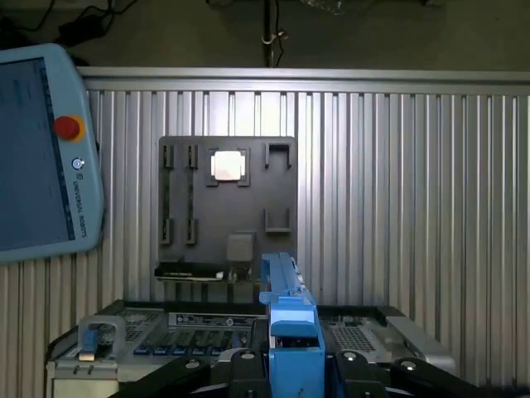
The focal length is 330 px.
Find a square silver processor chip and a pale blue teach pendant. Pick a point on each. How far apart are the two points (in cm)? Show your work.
Square silver processor chip: at (228, 166), depth ≈ 47.5 cm
Pale blue teach pendant: at (40, 149), depth ≈ 45.7 cm
Difference in the image plane ≈ 26.5 cm
Depth difference = 47.5 − 45.7 = 1.8 cm
Straight-line distance = √(difference in the image plane² + depth difference²) = √(26.5² + 1.8²) = 26.6 cm
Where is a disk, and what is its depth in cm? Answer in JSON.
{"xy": [290, 327], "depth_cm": 10.7}
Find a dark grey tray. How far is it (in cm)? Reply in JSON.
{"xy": [190, 208], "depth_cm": 48.3}
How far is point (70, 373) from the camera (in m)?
0.32
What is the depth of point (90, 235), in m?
0.46
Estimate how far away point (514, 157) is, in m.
0.50
